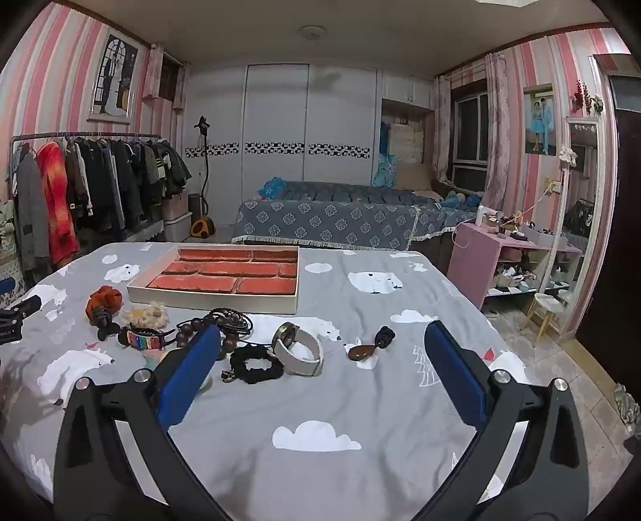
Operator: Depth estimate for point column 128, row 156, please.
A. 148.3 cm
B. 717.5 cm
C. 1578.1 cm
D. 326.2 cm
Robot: A
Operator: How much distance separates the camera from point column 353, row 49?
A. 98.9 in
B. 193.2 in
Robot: A
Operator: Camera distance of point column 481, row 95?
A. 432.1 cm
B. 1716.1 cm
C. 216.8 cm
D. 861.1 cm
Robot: C
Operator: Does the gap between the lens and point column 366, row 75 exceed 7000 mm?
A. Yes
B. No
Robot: B
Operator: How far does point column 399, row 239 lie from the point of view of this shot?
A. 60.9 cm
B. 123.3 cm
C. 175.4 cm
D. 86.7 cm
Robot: C
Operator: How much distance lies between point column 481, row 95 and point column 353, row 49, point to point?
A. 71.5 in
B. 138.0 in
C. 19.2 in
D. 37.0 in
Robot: A
